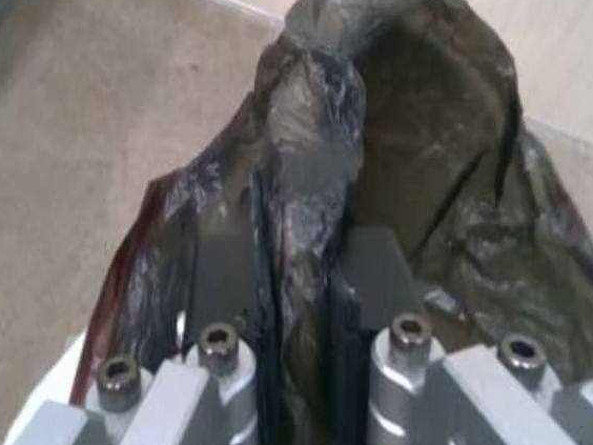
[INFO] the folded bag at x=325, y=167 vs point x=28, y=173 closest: The folded bag at x=325, y=167
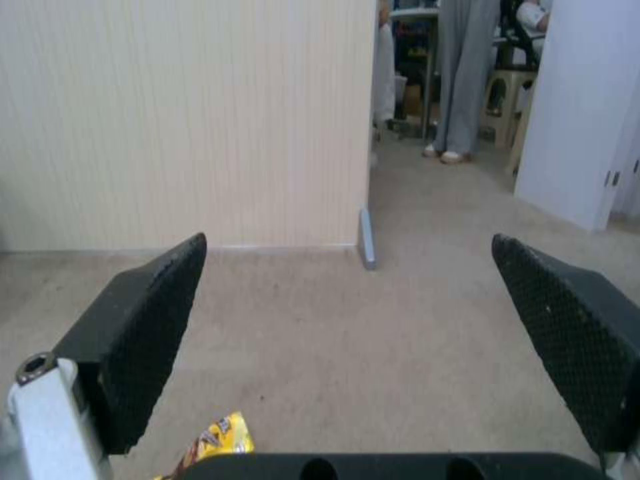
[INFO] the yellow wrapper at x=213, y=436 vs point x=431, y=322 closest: The yellow wrapper at x=213, y=436
